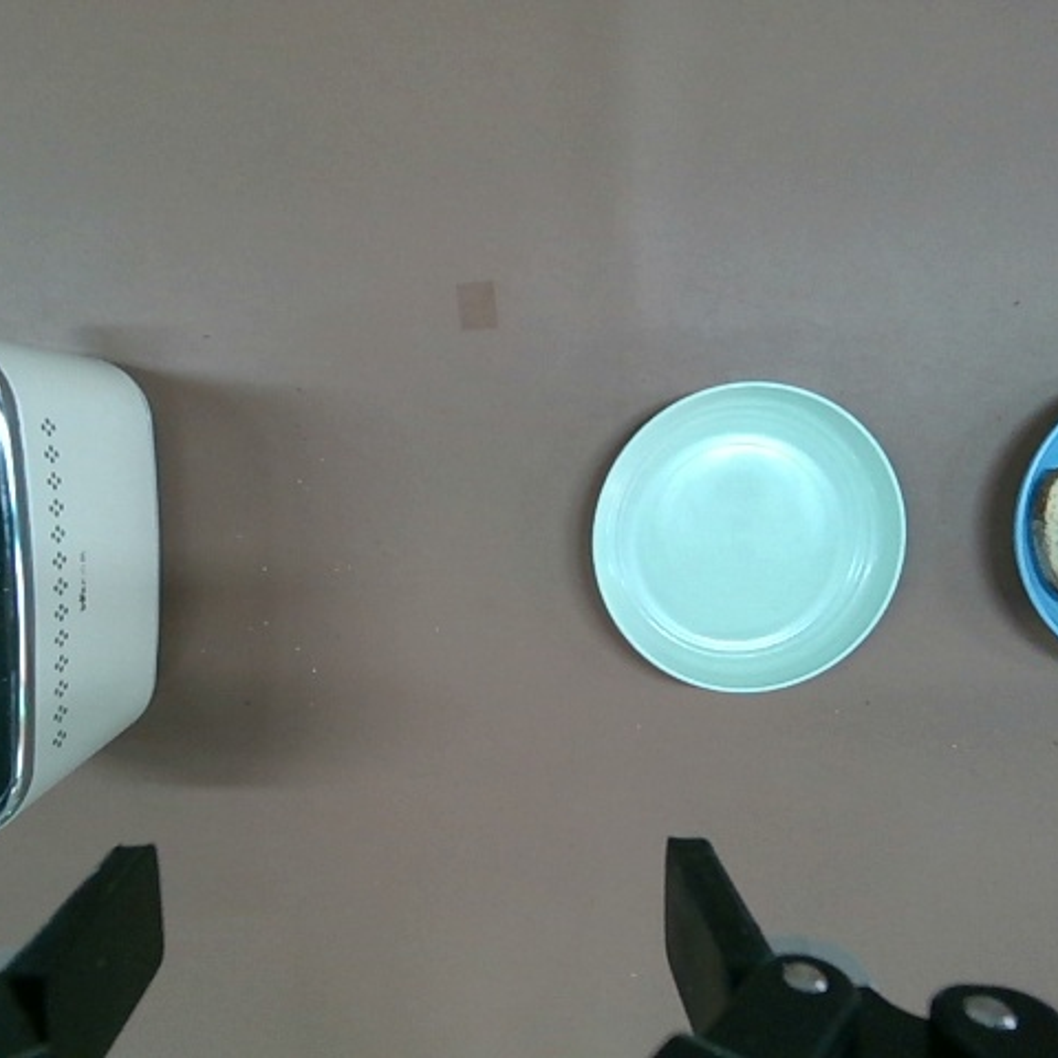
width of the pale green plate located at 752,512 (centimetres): 19.9
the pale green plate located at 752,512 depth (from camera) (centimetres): 55.6
